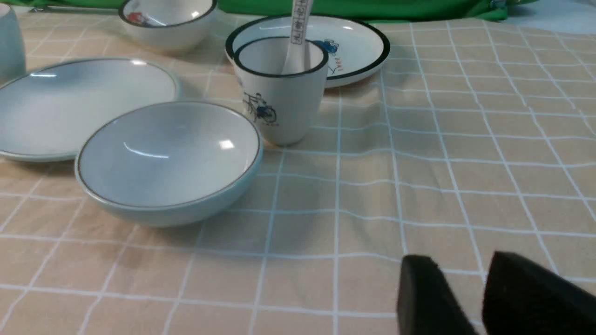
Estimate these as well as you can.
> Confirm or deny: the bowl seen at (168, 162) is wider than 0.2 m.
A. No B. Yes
A
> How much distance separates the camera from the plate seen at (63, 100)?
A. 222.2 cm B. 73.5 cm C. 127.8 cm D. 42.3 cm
D
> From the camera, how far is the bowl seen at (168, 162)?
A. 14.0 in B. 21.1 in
A
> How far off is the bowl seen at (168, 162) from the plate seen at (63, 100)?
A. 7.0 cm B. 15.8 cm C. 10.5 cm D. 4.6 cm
B
